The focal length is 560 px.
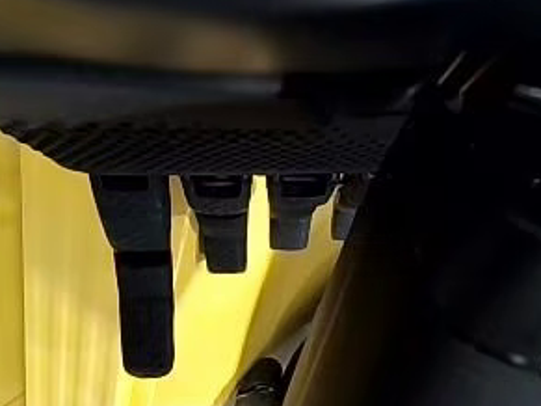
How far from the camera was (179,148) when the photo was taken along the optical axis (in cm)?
9.0

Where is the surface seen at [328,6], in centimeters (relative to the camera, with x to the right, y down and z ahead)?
(0.5, -1.7, 5.2)

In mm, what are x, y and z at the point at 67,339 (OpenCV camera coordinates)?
(-73, 49, 198)

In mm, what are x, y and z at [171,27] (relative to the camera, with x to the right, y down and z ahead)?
(-9, -16, 55)

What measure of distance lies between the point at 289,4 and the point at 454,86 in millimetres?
19

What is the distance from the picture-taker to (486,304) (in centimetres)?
5.3

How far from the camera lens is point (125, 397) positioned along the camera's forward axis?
0.686ft

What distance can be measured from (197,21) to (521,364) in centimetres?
4.4

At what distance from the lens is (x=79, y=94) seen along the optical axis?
0.067 metres

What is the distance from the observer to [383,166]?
2.55 inches

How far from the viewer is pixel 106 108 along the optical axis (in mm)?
70

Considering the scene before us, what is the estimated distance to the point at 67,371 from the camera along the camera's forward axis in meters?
0.209

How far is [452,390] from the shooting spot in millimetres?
55

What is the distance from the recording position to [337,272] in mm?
70

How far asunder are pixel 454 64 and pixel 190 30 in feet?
0.085
